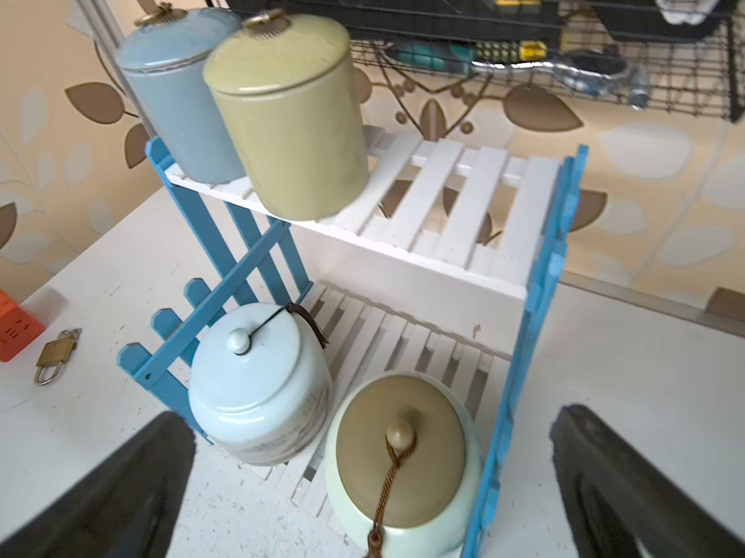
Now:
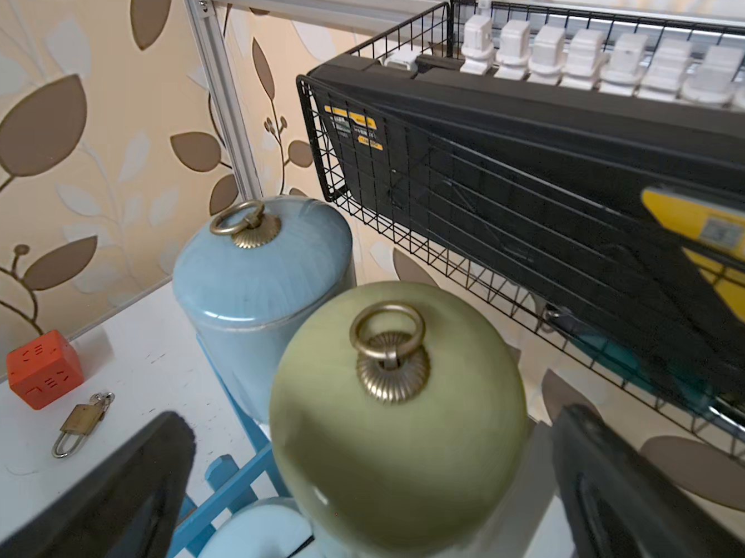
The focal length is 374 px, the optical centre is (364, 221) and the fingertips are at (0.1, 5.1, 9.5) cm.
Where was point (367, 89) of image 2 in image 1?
out of view
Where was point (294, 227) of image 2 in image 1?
[196, 16]
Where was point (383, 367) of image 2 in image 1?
[262, 27]
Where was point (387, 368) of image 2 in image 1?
[265, 24]
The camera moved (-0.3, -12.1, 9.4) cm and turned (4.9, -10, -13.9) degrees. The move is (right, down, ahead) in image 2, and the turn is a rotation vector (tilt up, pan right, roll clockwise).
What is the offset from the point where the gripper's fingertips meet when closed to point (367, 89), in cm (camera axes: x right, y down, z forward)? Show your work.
In image 1: out of view, so can't triangulate
Depth ≈ 17.4 cm
Right of the camera ≈ 0.1 cm
Down from the camera ≈ -5.7 cm
Offset = (right, down, depth) − fingertips = (0.1, -5.7, 17.4) − (0.1, 5.1, 9.5) = (0.0, -10.8, 7.9) cm
Would the fingertips close on that exact spot? no
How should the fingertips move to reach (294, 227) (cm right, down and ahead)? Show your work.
In image 1: (196, 16)
Lens distortion: small, but non-square pixels can throw off triangulation
Depth ≈ 16.7 cm
Right of the camera = (x − centre x) × depth ÷ focal length = (294 − 364) × 16.7 ÷ 374 = -3.1 cm
Down from the camera = (y − centre y) × depth ÷ focal length = (227 − 221) × 16.7 ÷ 374 = 0.3 cm
Offset = (right, down, depth) − fingertips = (-3.1, 0.3, 16.7) − (0.1, 5.1, 9.5) = (-3.2, -4.8, 7.2) cm
Would the fingertips close on that exact spot? no
